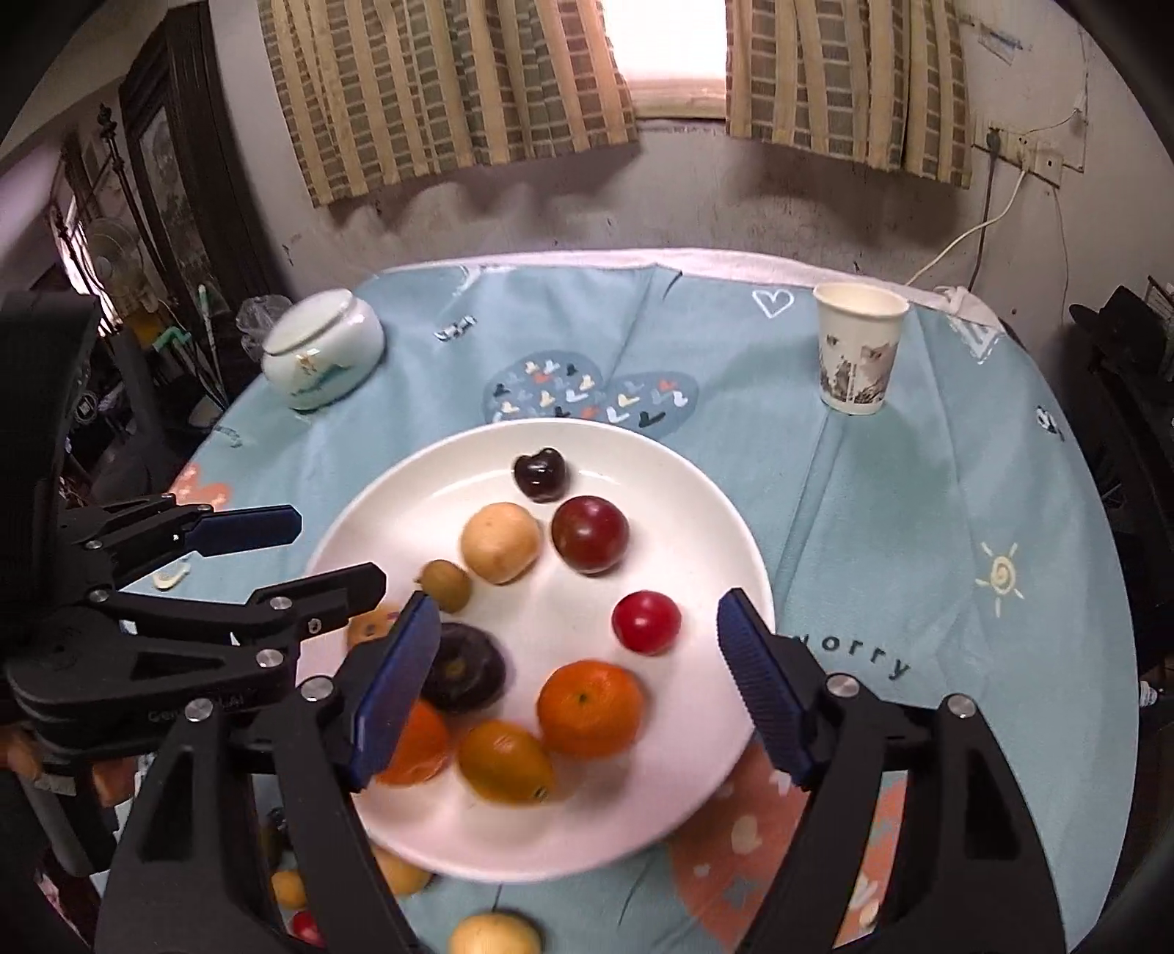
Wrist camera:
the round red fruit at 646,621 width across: 3.2 cm.
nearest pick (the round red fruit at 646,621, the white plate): The round red fruit.
